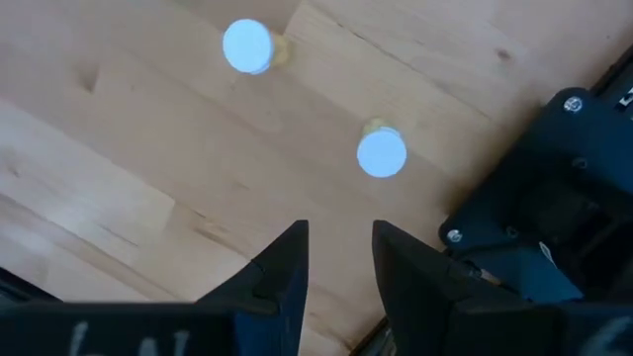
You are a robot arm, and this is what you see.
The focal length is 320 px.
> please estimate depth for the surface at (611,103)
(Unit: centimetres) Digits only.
18.8
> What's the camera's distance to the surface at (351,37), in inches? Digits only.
8.5
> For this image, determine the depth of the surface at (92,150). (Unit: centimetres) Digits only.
27.8
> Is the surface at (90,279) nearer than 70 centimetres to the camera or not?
Yes.
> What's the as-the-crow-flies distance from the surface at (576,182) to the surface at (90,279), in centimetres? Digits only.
41.9
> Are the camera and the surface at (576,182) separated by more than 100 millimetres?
Yes.
